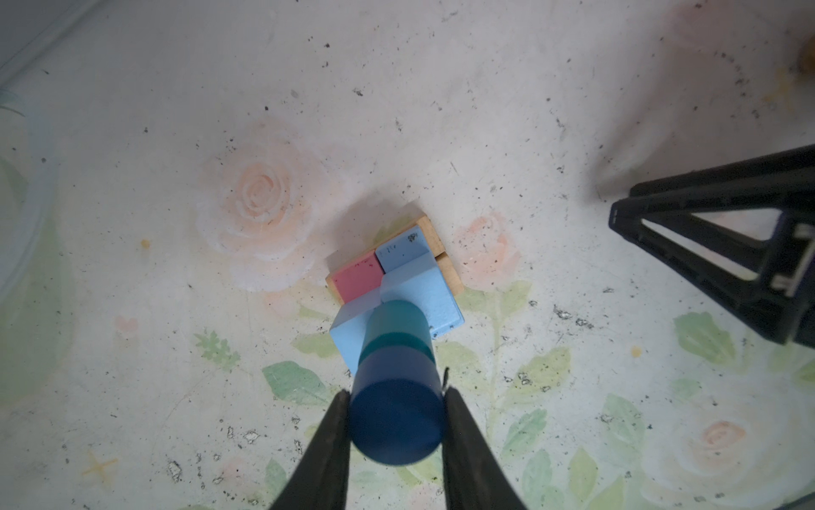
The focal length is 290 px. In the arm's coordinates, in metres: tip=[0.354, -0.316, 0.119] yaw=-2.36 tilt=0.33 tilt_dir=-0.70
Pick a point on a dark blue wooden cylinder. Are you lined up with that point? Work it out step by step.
Dark blue wooden cylinder: at (396, 423)
Going straight down, the gripper lands at: (394, 411)
Gap right in the image ≈ 0.001 m
Gap up in the image ≈ 0.004 m
Image right, in the arm's axes = (cos(yaw), sin(yaw)) = (cos(-2.36), sin(-2.36)) = (-0.710, -0.704)
Image up, in the arm's axes = (-sin(yaw), cos(yaw)) = (0.704, -0.710)
Move = gap right × image right + gap up × image up = 0.001 × (-0.710, -0.704) + 0.004 × (0.704, -0.710) = (0.002, -0.004) m
Target = tip + move = (0.354, -0.316) + (0.002, -0.004) = (0.356, -0.320) m
Length of the move = √(0.002² + (-0.004)²) = 0.004 m
Lined up (within 0.02 m)? 0.004 < 0.02, so yes
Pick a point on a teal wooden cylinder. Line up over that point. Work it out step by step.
Teal wooden cylinder: at (399, 324)
Going straight down, the gripper lands at: (394, 411)
Gap right in the image ≈ 0.001 m
Gap up in the image ≈ 0.020 m
Image right, in the arm's axes = (cos(yaw), sin(yaw)) = (cos(-2.36), sin(-2.36)) = (-0.710, -0.704)
Image up, in the arm's axes = (-sin(yaw), cos(yaw)) = (0.704, -0.710)
Move = gap right × image right + gap up × image up = 0.001 × (-0.710, -0.704) + 0.020 × (0.704, -0.710) = (0.013, -0.015) m
Target = tip + move = (0.354, -0.316) + (0.013, -0.015) = (0.367, -0.331) m
Length of the move = √(0.013² + (-0.015)²) = 0.01985 m
Lined up to begin with (within 0.02 m)? 0.01985 < 0.02, so yes
